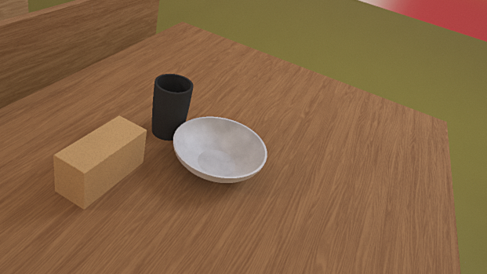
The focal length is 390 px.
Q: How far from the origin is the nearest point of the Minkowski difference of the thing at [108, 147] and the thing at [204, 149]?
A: 48 mm
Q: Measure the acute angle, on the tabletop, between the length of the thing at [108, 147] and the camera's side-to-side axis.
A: 63°
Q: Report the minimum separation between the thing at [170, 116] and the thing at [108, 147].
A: 70 mm
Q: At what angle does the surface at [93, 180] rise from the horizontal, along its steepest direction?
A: 90°
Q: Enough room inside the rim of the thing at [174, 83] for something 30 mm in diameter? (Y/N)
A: Y
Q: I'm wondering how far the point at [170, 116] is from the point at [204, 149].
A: 94 mm
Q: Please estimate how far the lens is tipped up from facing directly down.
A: 54°
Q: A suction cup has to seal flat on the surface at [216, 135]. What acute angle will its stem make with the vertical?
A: 35°
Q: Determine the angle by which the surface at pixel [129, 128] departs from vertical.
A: 90°
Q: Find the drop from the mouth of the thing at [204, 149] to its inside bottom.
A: 44 mm
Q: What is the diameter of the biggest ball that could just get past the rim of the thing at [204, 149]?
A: 167 mm
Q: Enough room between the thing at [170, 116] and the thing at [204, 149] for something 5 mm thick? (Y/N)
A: Y
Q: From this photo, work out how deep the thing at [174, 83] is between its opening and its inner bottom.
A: 105 mm
